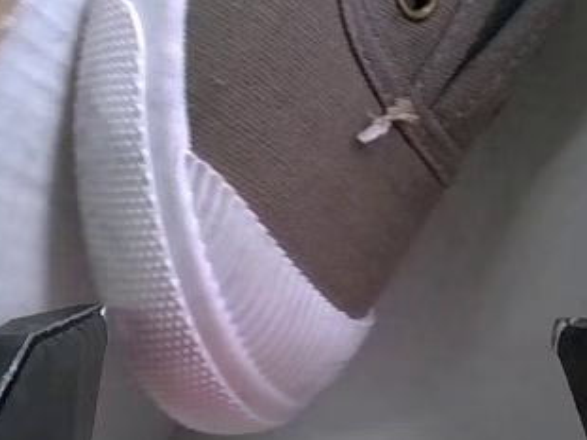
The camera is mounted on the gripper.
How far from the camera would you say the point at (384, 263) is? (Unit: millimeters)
133
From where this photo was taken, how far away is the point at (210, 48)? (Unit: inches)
4.3
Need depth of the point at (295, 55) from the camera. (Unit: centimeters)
11.3
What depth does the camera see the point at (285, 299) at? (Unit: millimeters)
118
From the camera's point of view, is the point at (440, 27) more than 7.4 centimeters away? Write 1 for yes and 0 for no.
1
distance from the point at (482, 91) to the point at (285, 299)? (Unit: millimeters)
52
